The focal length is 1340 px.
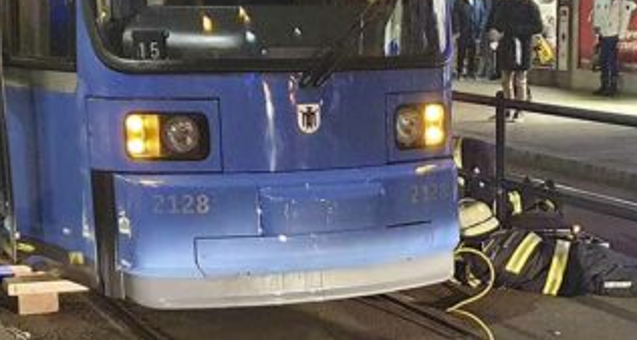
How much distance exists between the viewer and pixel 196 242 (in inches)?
255

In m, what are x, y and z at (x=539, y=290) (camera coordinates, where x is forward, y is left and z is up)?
(8.31, -1.39, -0.76)

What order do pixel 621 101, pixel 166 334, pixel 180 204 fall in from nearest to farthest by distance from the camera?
pixel 180 204 → pixel 166 334 → pixel 621 101

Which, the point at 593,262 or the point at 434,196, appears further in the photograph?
the point at 593,262

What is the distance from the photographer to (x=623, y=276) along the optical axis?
8.20 metres

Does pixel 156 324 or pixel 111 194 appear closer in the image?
pixel 111 194

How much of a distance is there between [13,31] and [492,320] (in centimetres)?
315

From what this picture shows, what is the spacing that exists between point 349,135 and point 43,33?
5.60 feet

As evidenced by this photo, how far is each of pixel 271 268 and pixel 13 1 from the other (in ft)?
7.09

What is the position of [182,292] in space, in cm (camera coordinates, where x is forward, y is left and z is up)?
(649, 66, -60)

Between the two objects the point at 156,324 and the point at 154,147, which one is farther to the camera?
the point at 156,324

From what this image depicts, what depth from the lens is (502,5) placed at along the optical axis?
1911cm

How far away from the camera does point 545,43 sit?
77.2 ft

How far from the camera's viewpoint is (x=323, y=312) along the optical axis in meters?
8.10

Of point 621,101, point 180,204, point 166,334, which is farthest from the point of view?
point 621,101

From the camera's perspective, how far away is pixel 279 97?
21.7 ft

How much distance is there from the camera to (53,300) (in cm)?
814

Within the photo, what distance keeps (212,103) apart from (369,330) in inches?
72.9

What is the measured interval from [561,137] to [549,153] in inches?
61.6

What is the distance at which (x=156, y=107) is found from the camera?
6500 millimetres

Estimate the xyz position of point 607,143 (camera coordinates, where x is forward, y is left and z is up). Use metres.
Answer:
(15.61, -3.40, 0.31)

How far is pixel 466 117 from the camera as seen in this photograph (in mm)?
19199

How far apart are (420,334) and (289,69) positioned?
182 centimetres
